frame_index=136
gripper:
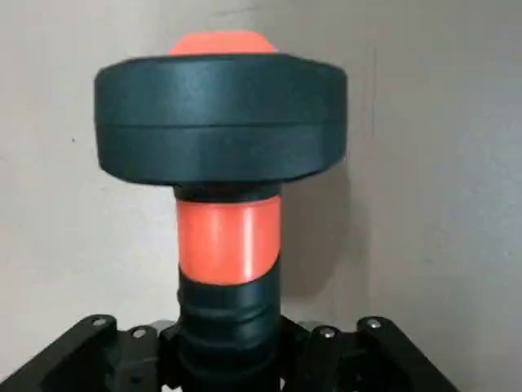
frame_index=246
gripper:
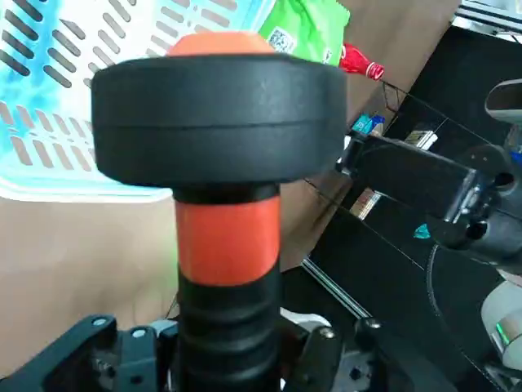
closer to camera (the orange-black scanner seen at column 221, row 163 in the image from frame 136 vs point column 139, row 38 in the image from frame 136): The orange-black scanner seen at column 221, row 163 in the image from frame 136
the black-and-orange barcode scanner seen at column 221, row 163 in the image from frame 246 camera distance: 7.1 cm
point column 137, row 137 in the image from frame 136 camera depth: 7.2 cm
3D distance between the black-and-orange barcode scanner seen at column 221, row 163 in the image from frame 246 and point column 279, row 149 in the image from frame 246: 1.4 cm
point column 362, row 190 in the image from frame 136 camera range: 19.2 cm
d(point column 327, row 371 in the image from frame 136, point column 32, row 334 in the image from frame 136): 25.0 cm
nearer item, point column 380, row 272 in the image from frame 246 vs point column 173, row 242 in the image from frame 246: Point column 173, row 242 in the image from frame 246
